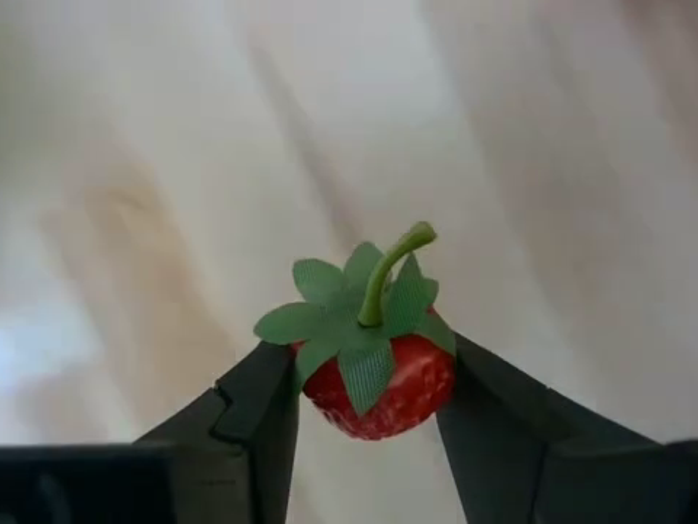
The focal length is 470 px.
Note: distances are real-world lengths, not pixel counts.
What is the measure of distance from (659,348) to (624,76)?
94 mm

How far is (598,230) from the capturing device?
0.545 feet

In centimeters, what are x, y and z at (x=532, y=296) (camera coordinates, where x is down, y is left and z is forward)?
(1.2, -6.5, 17.0)

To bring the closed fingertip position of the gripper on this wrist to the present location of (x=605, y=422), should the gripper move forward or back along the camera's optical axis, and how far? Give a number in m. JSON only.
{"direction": "back", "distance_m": 0.044}

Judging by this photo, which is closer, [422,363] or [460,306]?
[422,363]

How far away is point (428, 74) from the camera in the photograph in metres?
0.160

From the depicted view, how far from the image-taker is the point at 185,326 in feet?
0.573

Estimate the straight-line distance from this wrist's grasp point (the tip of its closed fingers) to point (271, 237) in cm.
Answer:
7.3

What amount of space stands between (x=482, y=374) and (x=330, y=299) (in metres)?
0.035

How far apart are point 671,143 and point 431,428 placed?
128 mm

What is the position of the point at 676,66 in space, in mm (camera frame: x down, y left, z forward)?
(-63, -106, 158)

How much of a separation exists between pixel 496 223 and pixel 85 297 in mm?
155

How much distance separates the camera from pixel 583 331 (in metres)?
0.171

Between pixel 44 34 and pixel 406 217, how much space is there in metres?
0.144

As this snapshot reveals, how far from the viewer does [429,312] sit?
9.5 centimetres

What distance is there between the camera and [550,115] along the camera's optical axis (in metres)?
0.161

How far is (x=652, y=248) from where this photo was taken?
0.546 ft

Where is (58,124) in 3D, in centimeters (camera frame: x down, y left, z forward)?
(-5.0, 10.6, 16.5)

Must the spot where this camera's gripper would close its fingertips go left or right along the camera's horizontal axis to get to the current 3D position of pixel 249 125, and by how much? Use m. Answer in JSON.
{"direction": "left", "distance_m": 0.039}

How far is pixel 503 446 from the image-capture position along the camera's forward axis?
0.231 ft

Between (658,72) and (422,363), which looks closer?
(422,363)

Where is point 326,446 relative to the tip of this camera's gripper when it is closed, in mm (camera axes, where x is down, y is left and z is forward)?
(51, 12, 71)

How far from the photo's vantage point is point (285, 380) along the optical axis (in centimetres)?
8.2

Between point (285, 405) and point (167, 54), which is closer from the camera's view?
point (285, 405)
